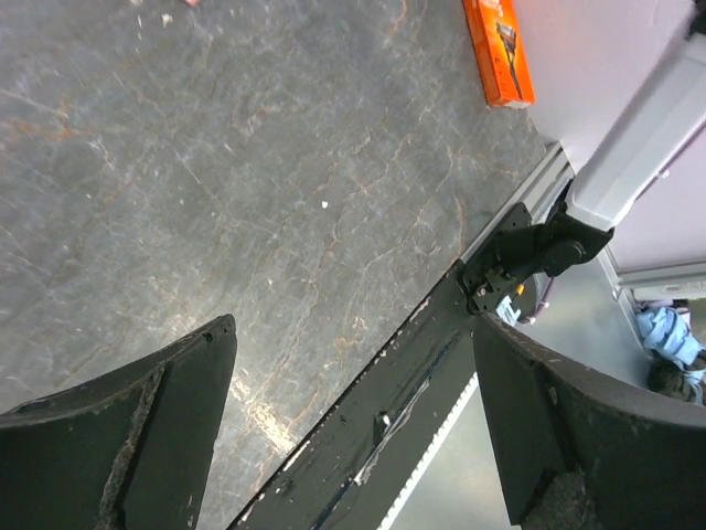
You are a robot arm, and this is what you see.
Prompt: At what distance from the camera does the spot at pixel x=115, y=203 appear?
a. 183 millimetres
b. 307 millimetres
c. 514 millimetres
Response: b.

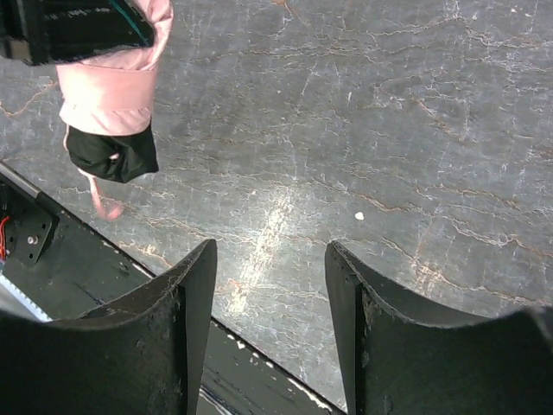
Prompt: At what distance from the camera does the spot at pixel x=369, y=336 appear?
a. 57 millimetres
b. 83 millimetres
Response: b.

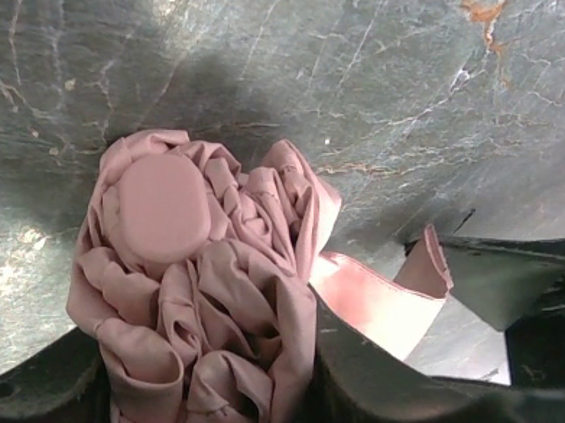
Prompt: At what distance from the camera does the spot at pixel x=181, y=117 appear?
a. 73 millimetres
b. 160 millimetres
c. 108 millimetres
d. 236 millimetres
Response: c.

